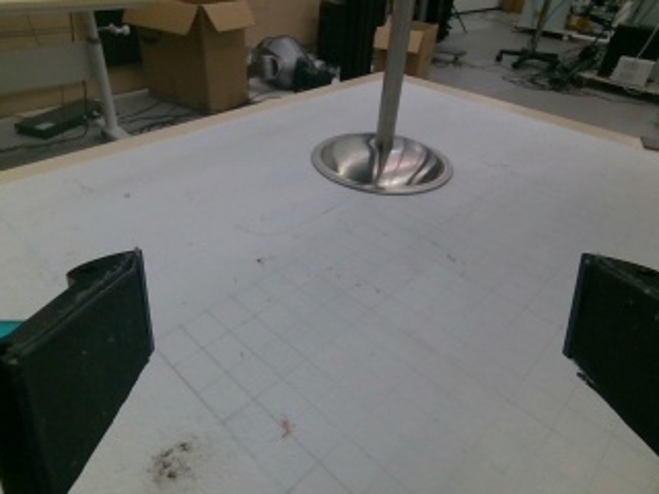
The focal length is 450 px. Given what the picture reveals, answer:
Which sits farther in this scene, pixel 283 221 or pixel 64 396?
pixel 283 221

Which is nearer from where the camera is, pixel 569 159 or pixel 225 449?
pixel 225 449

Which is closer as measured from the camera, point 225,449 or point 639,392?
point 639,392

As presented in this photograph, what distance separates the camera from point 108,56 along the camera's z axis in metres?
2.316

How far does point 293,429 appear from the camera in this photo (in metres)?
0.223

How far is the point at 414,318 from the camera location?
0.293 metres

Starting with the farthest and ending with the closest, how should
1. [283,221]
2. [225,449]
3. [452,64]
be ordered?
[452,64] > [283,221] > [225,449]

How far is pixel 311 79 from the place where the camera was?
8.276ft

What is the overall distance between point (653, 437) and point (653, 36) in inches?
152.65

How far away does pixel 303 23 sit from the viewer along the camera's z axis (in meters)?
3.079

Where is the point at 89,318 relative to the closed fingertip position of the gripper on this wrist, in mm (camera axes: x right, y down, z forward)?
(-43, 4, -46)

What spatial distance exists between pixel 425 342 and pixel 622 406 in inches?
8.05

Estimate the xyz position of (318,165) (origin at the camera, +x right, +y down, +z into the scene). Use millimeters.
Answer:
(-12, -83, 460)

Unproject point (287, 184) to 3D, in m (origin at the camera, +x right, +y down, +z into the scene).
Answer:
(-0.041, -0.061, 0.432)

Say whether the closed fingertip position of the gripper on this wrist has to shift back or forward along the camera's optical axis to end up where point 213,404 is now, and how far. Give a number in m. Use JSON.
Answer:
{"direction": "forward", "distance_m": 0.117}

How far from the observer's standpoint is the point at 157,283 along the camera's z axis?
30.5 centimetres

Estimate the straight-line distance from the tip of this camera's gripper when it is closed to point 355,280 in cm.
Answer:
20.7

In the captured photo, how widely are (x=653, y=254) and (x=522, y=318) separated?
0.536 feet

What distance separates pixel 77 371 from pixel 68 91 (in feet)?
8.322

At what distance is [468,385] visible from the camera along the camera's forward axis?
25.2 centimetres

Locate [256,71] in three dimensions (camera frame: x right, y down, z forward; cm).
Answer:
(-43.4, -104.2, 262.8)

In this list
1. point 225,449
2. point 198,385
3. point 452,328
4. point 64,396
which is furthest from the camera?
point 452,328

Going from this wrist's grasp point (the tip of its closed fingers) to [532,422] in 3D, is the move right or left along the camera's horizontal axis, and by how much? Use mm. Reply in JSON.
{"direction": "right", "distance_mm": 100}

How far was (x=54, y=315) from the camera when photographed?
0.062 meters

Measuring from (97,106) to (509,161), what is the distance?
2.142 m

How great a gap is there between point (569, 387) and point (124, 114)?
8.035ft

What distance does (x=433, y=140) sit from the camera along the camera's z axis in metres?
0.543
